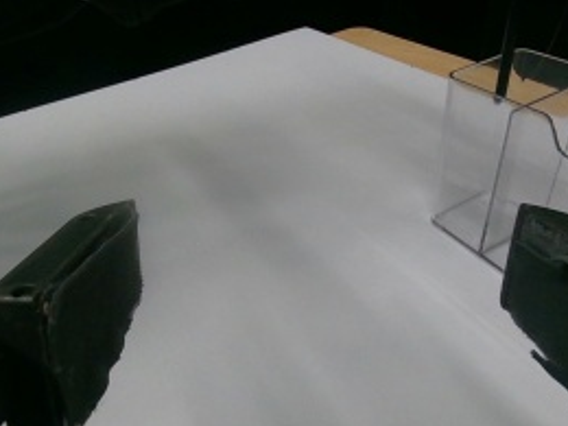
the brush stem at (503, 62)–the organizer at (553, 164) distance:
80 mm
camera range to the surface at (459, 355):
236 mm
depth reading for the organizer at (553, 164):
218 mm
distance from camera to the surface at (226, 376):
236 mm
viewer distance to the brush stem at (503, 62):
268 mm
